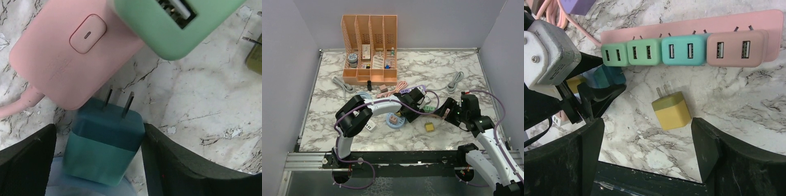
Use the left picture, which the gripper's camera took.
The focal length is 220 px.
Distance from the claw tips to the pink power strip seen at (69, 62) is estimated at 5.9 cm.
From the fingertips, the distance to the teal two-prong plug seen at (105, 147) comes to 2.5 cm.
